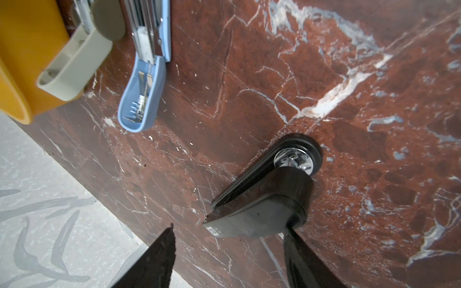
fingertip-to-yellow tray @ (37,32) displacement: 17.6 cm left, 10.6 cm up, 11.8 cm forward.
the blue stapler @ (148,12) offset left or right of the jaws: 5.3 cm left.
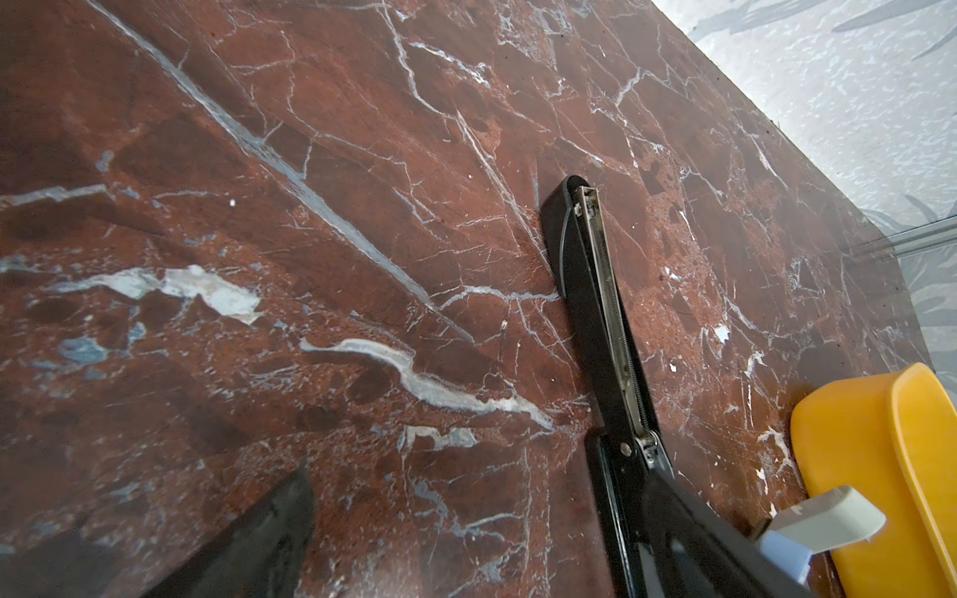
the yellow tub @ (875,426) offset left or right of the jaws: 27.7 cm right.
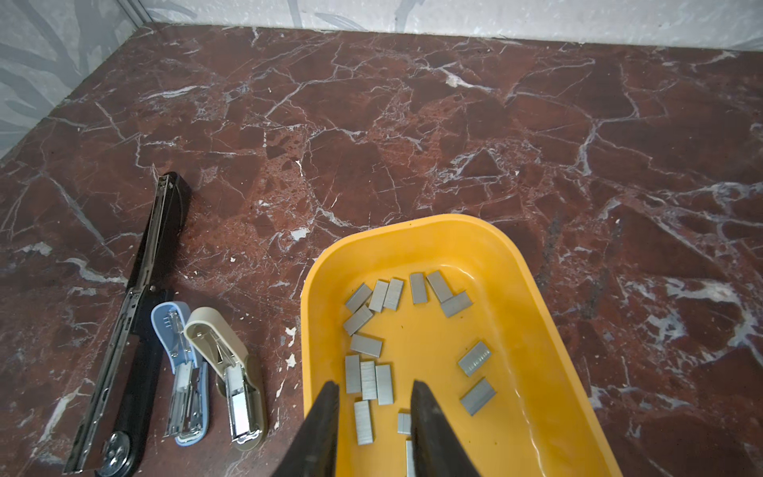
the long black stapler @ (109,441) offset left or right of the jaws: 21.7 cm left.
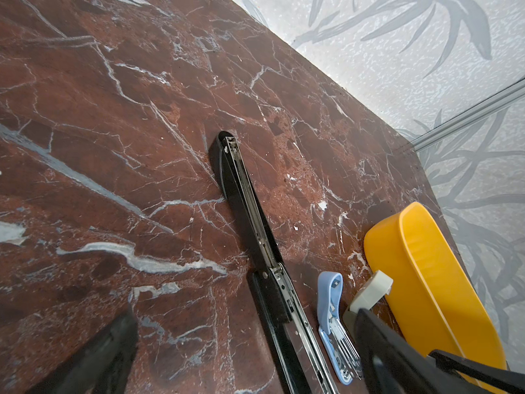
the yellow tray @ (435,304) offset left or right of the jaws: 23.3 cm right.
